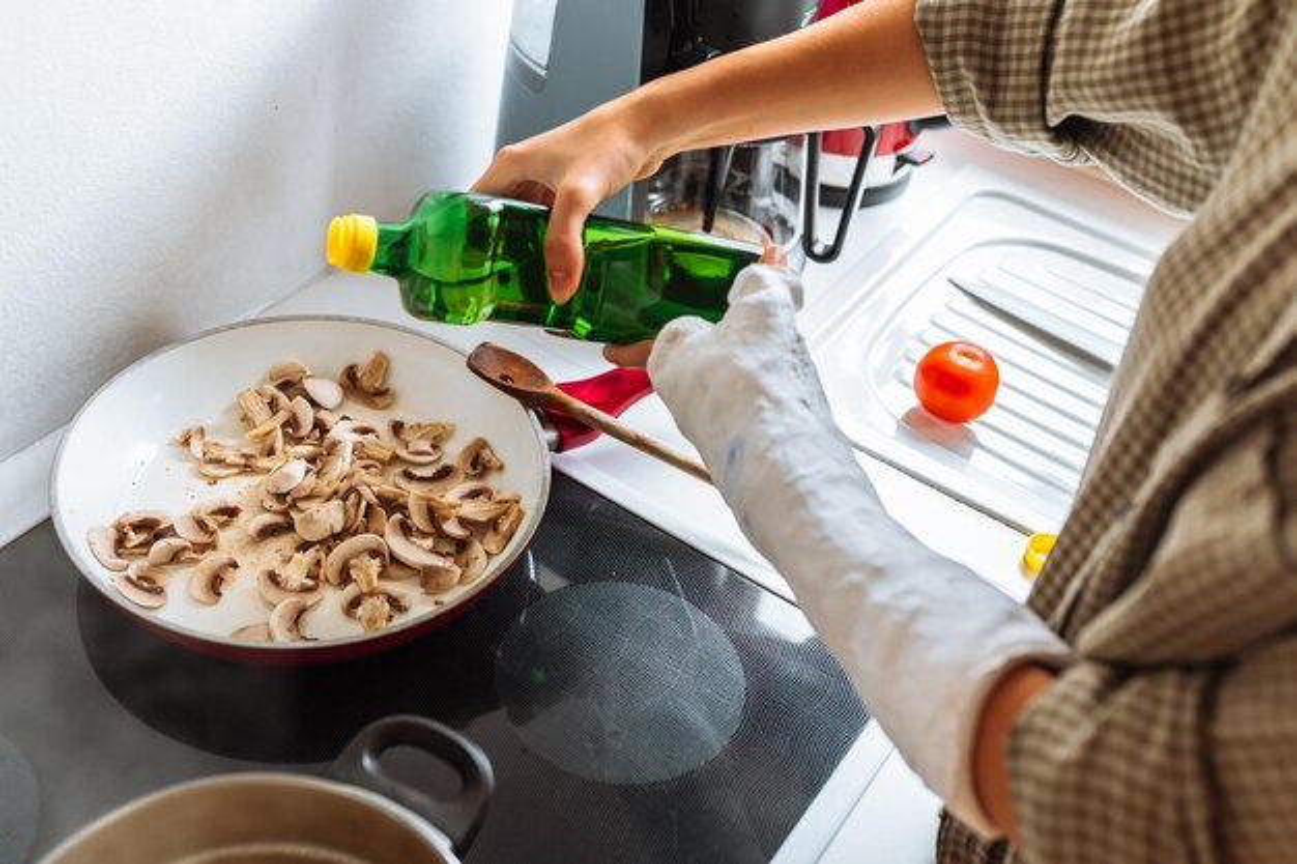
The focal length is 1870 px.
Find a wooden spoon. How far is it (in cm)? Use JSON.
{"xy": [552, 396], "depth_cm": 113.8}
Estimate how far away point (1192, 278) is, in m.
0.797
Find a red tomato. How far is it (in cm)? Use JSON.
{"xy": [956, 382], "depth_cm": 126.3}
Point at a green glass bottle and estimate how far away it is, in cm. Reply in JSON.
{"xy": [514, 280], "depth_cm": 107.7}
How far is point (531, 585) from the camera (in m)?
1.104
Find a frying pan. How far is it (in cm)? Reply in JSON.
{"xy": [208, 388], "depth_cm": 116.3}
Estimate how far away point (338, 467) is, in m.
1.121
